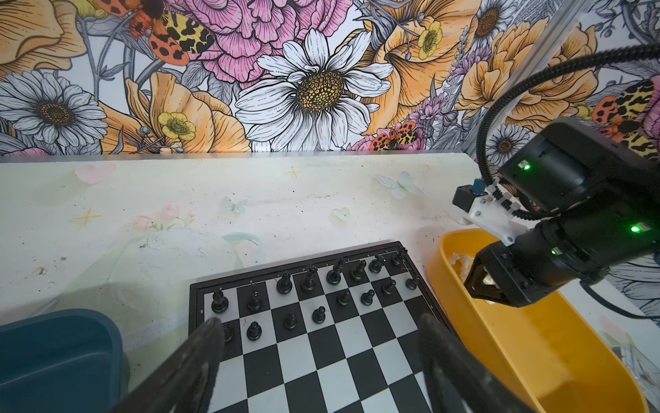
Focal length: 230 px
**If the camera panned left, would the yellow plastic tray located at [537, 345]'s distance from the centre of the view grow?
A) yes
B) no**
A

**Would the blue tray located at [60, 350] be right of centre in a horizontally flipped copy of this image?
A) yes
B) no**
A

